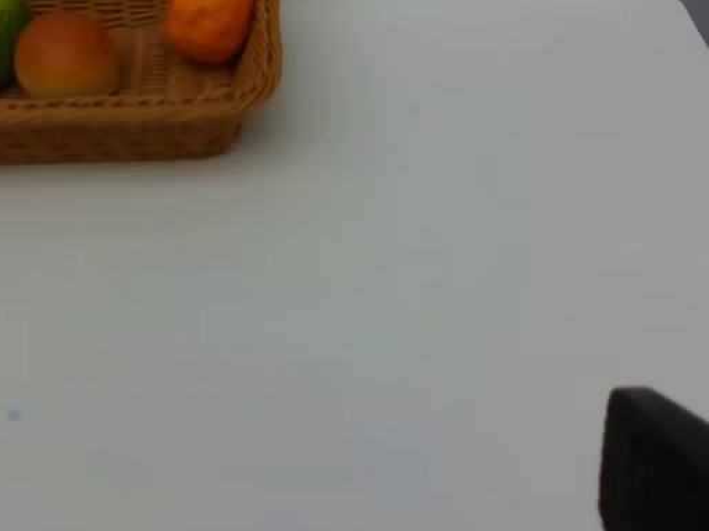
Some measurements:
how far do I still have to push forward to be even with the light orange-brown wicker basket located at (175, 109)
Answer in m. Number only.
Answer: 0.37
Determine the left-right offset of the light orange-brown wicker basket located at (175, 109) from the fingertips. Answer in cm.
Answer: left 5
